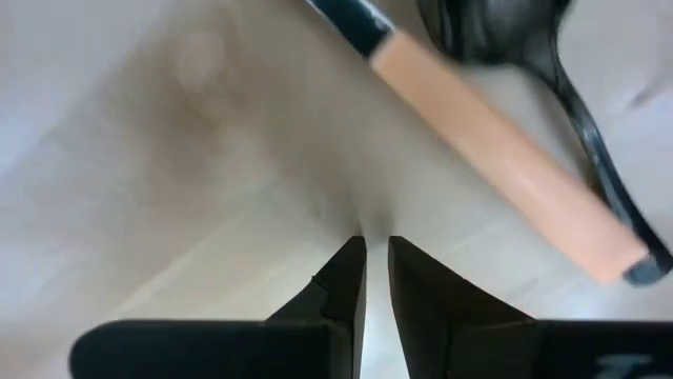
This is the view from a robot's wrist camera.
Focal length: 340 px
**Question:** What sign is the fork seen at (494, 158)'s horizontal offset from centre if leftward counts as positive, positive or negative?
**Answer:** negative

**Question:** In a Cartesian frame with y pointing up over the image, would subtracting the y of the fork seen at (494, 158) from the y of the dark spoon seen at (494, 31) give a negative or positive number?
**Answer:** positive

